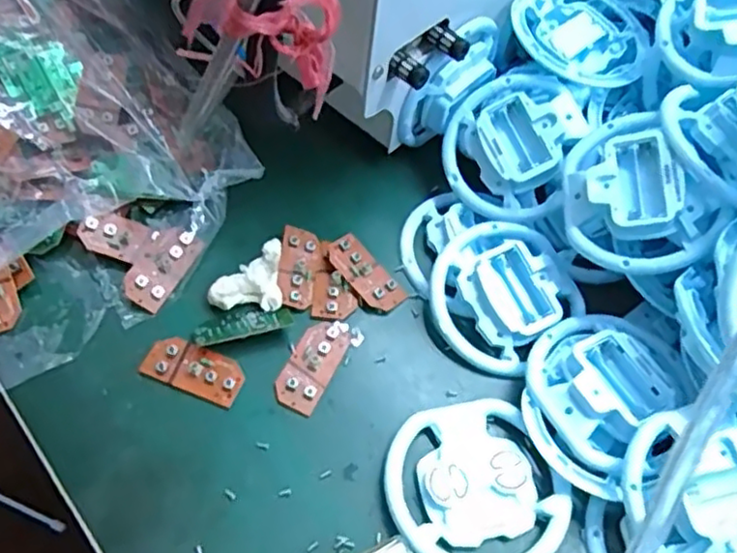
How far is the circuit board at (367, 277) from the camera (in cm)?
45.9
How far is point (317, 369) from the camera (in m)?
0.42
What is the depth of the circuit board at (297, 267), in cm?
45.9
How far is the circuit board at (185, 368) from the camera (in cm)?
41.4
